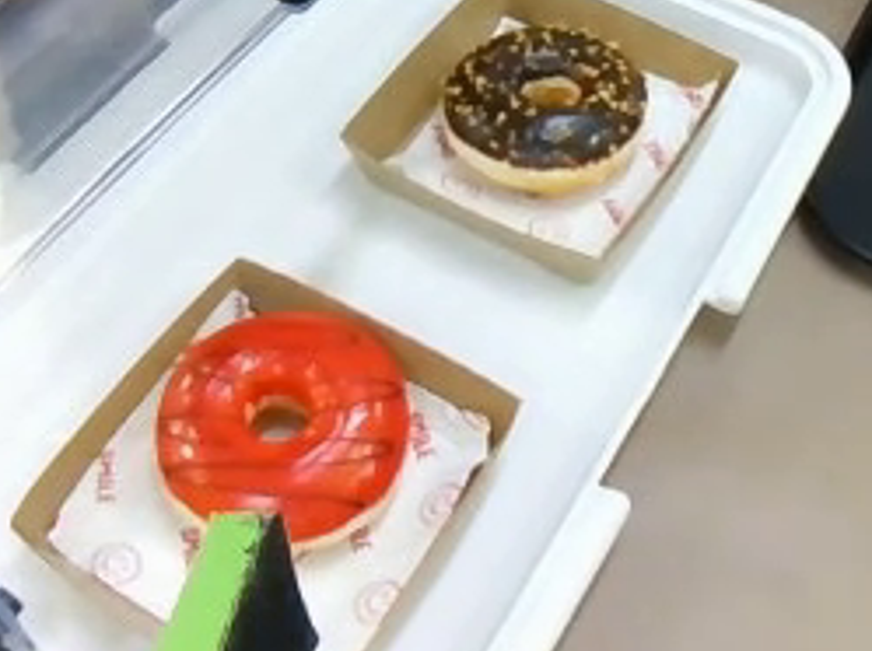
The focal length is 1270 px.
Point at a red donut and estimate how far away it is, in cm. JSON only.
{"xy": [285, 404], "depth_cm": 45.2}
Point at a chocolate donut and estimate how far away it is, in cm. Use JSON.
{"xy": [544, 106], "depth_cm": 57.0}
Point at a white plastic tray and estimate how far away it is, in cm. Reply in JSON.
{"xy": [246, 176], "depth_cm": 55.1}
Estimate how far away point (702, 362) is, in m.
0.518
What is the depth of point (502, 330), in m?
0.511
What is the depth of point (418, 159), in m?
0.560
